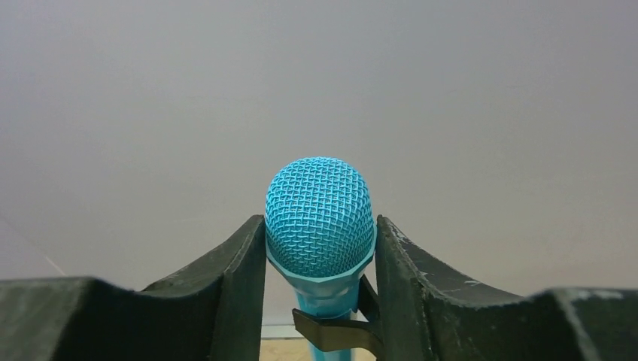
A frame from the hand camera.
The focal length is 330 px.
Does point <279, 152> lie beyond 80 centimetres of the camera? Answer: no
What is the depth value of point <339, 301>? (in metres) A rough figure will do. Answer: Maybe 0.15 metres.
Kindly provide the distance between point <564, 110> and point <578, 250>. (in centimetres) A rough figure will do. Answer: They're about 19 centimetres apart.
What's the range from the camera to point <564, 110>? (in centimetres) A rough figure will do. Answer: It's roughly 29 centimetres from the lens.
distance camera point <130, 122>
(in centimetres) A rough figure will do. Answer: It's 36 centimetres away.
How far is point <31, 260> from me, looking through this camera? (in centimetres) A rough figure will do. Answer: It's about 52 centimetres away.
